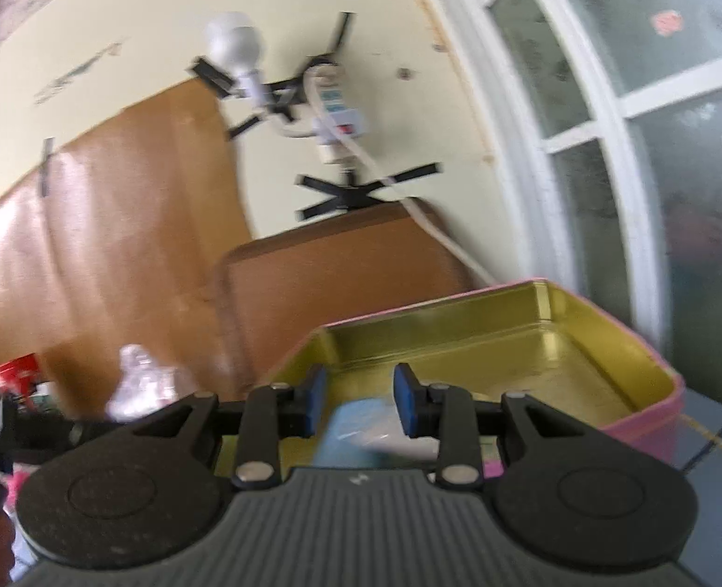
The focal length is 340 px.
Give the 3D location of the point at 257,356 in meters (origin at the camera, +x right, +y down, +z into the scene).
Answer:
(-0.147, 0.090, 0.476)

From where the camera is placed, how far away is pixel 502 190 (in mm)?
531

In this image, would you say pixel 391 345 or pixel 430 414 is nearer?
pixel 430 414

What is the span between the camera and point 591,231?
0.413 meters

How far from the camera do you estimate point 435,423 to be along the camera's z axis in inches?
3.56

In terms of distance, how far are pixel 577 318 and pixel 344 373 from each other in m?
0.287

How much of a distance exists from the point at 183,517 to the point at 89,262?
0.628m

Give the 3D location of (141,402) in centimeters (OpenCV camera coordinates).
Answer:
(-31.7, 16.0, 41.5)

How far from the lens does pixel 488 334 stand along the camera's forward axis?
41.9cm

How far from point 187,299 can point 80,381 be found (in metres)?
0.313

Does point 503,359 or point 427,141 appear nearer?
point 503,359

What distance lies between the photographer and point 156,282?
0.495m

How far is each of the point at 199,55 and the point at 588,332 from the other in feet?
2.268

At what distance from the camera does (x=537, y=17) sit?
0.315 meters

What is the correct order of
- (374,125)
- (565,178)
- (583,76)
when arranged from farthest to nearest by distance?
(374,125) > (565,178) > (583,76)

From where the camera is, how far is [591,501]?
43mm

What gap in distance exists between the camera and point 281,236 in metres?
0.493
